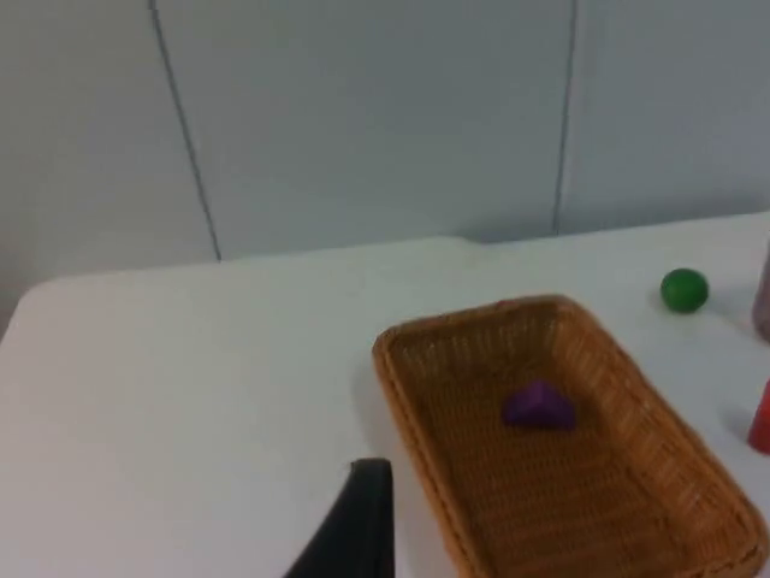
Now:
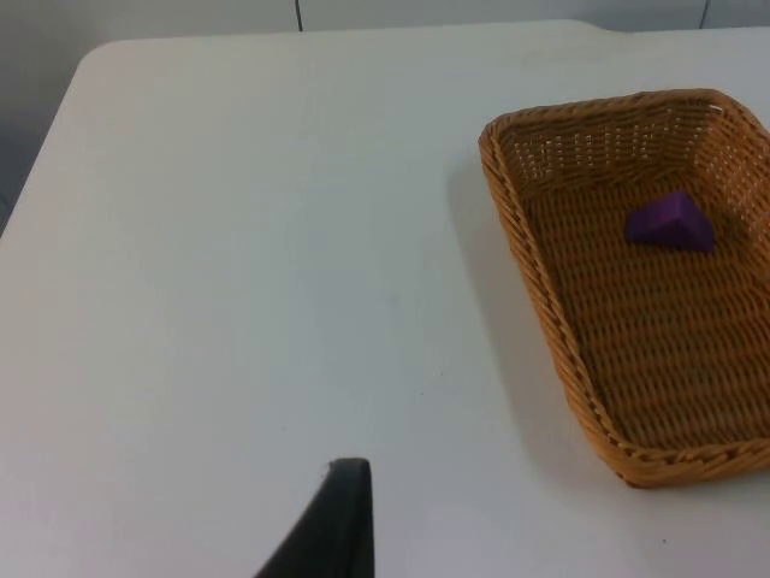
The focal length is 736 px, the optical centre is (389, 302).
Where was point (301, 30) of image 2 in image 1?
[219, 260]
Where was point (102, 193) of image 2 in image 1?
[39, 420]
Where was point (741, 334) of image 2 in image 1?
[604, 499]
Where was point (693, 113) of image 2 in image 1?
[545, 315]
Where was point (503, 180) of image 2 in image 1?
[393, 383]
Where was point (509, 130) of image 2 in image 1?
[397, 339]
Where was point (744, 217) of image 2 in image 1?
[595, 397]
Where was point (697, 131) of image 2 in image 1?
[550, 328]
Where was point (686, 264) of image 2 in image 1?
[554, 441]
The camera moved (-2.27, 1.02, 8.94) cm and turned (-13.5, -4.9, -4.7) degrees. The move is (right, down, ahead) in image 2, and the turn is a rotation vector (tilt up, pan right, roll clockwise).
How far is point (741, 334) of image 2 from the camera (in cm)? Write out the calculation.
In image 1: (604, 499)
Lens distortion: small
Without the rotation = (604, 499) rotated by (13.5, 4.9, 4.7) degrees = (655, 343)
Shift in x = 655 − 741 = -86 px
Pixels from centre = 655 − 389 = 266 px
Depth = (focal length × move right − pixels from centre × move ahead) / shift = (736 × (-2.27) − 266 × 8.94) / (-86) = (-1670.72 − 2378.04) / (-86) = -4048.76 / (-86) = 47.1 cm
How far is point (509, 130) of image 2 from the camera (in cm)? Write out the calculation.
In image 1: (397, 339)
Lens distortion: small
Without the rotation = (397, 339) rotated by (13.5, 4.9, 4.7) degrees = (465, 167)
Shift in x = 465 − 509 = -44 px
Pixels from centre = 465 − 389 = 76 px
Depth = (focal length × move right − pixels from centre × move ahead) / shift = (736 × (-2.27) − 76 × 8.94) / (-44) = (-1670.72 − 679.44) / (-44) = -2350.16 / (-44) = 53.4 cm
